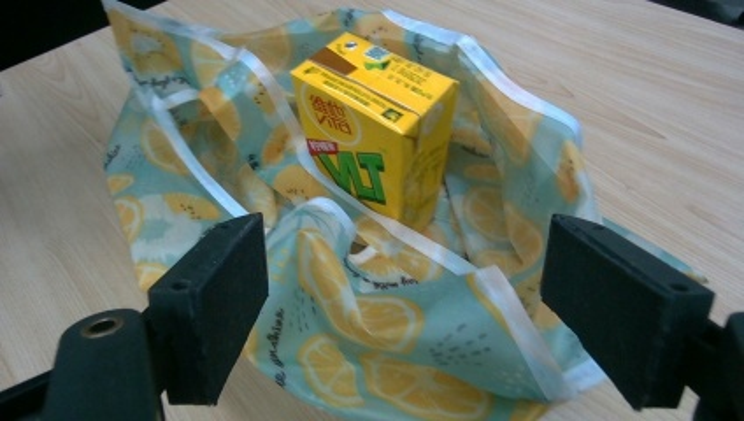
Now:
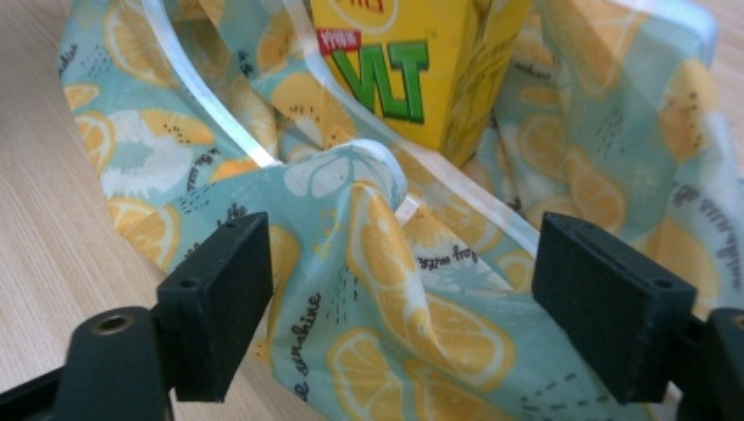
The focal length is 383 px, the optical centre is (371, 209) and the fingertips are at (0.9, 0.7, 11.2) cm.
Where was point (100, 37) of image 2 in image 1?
[138, 139]
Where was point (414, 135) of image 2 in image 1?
[381, 210]
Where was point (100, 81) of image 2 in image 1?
[135, 172]
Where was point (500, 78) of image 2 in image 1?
[442, 166]
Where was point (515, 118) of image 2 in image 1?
[460, 190]
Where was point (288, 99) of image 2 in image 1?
[285, 184]
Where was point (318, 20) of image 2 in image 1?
[307, 132]
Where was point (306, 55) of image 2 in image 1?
[298, 152]
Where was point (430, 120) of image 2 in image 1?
[390, 201]
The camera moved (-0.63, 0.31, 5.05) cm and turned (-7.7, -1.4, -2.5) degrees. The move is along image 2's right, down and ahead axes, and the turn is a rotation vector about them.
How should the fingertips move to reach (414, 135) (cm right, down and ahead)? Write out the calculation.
Match in image 1: (381, 210)
Lens distortion: small
Without the rotation = (381, 210) rotated by (7.7, 1.4, 2.5) degrees = (392, 159)
Disparity in y = 159 - 135 = 24 px
Pixels from centre = 159 - 209 = -50 px
Depth = (focal length × move down - pixels from centre × move ahead) / disparity = (383 × 0.31 - (-50) × 5.05) / 24 = (118.73 - (-252.5)) / 24 = 371.23 / 24 = 15.5 cm
Right of the camera = (x - centre x) × depth / focal length = (414 - 371) × 15.5 / 383 = 1.7 cm
Down from the camera = (y - centre y) × depth / focal length = (135 - 209) × 15.5 / 383 = -3.0 cm
From the fingertips = (right, down, depth) - fingertips = (1.7, -3.0, 15.5) - (0.9, 0.7, 11.2) = (0.8, -3.7, 4.3) cm
Between the fingers? no
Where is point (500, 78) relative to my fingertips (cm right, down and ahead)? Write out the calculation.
Match in image 1: (442, 166)
Lens distortion: small
Without the rotation = (442, 166) rotated by (7.7, 1.4, 2.5) degrees = (457, 116)
Disparity in x = 457 - 500 = -43 px
Pixels from centre = 457 - 371 = 86 px
Depth = (focal length × move right - pixels from centre × move ahead) / disparity = (383 × (-0.63) - 86 × 5.05) / (-43) = (-241.29 - 434.3) / (-43) = -675.59 / (-43) = 15.7 cm
Right of the camera ≈ 5.4 cm
Down from the camera ≈ -5.5 cm
From the fingertips = (right, down, depth) - fingertips = (5.4, -5.5, 15.7) - (0.9, 0.7, 11.2) = (4.5, -6.2, 4.5) cm
Between the fingers? no
